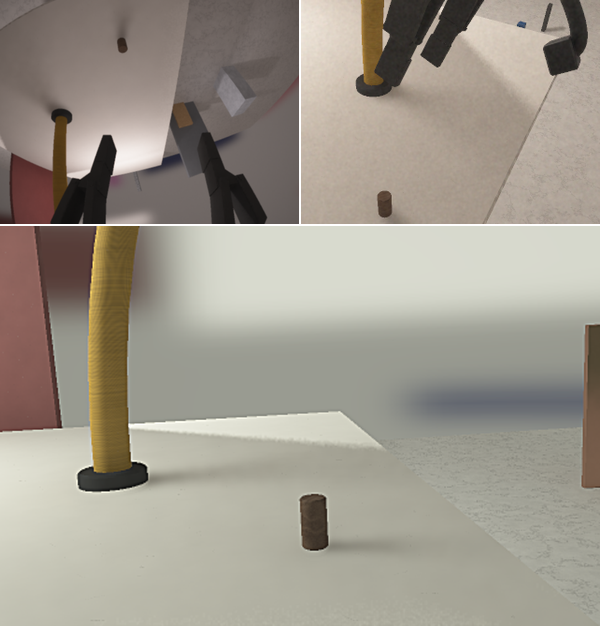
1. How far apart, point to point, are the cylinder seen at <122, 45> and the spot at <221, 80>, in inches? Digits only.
66.4
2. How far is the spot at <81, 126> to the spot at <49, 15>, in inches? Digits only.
19.1
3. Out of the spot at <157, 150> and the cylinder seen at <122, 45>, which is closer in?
cylinder seen at <122, 45>
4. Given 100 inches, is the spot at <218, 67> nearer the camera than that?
Yes
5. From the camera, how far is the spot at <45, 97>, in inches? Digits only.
16.2
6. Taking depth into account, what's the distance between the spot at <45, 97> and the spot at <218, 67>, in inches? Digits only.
70.0
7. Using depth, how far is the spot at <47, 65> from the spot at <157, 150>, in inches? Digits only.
40.3
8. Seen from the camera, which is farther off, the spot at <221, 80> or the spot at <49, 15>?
spot at <221, 80>
